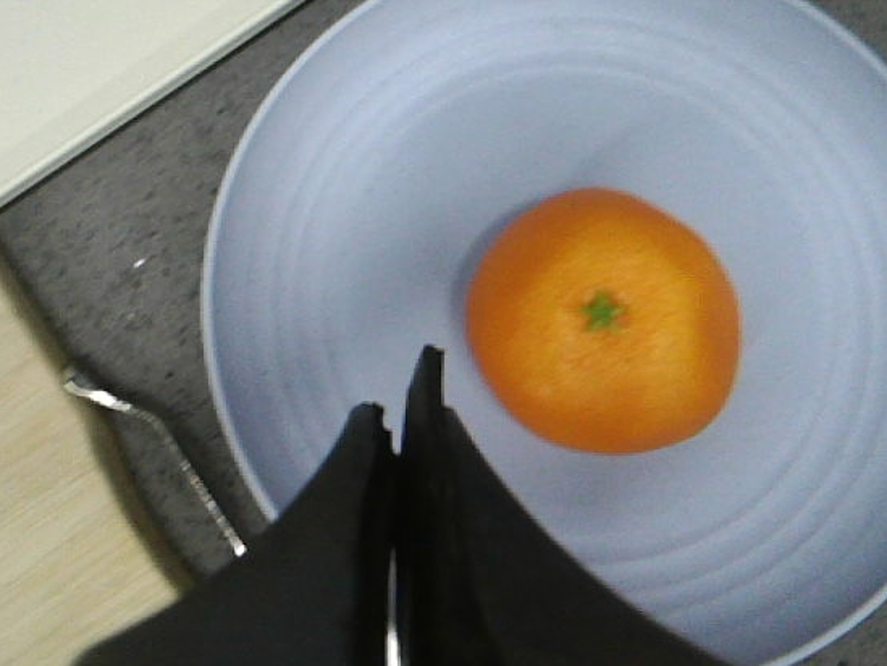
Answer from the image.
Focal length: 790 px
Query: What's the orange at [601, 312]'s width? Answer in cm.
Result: 7.2
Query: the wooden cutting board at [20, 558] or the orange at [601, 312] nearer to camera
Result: orange
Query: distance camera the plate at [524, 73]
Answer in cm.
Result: 26.4
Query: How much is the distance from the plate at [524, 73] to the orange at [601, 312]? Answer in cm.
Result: 10.3
